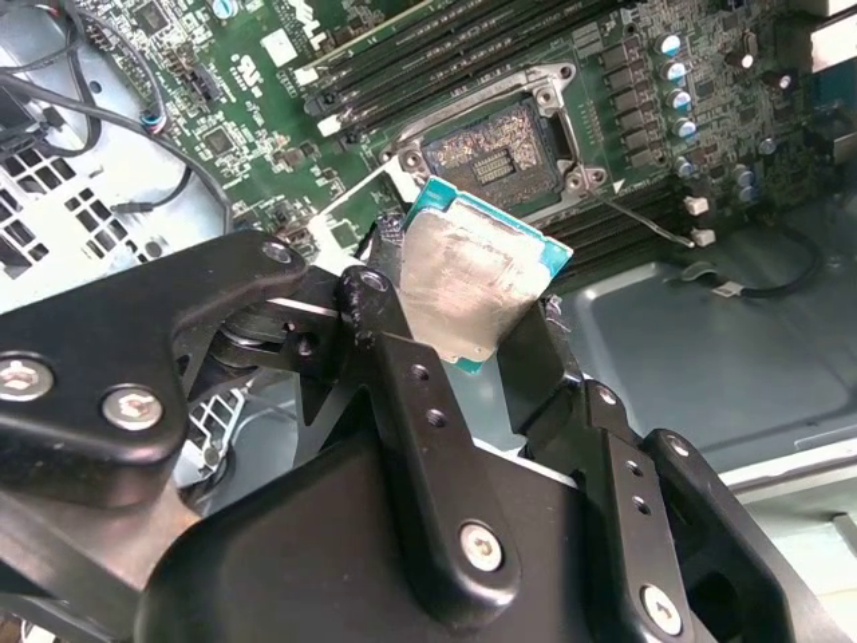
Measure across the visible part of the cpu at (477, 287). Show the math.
Real span ≈ 3.9 cm
Edges: (402, 246), (522, 312)
Apparent span = √((522 - 402)² + (312 - 246)²) = 137 px
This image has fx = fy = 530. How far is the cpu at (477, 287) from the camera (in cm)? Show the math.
Distance from the camera = focal length × real span / apparent span = 530 × 3.9 / 137 = 15.1 cm
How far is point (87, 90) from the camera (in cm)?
25.0
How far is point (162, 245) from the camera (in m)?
0.316
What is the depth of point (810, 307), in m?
0.236
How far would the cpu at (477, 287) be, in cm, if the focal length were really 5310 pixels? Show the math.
Distance from the camera = focal length × real span / apparent span = 5310 × 3.9 / 137 = 151.2 cm
